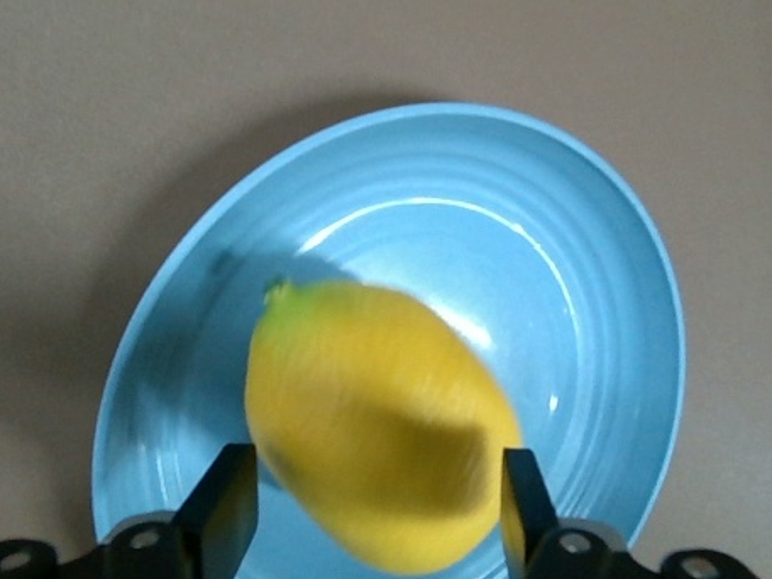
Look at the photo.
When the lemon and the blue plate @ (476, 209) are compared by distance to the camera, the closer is the lemon.
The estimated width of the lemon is 5.5 cm.
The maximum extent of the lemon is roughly 7.9 cm.
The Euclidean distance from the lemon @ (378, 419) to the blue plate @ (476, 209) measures 8.7 cm.
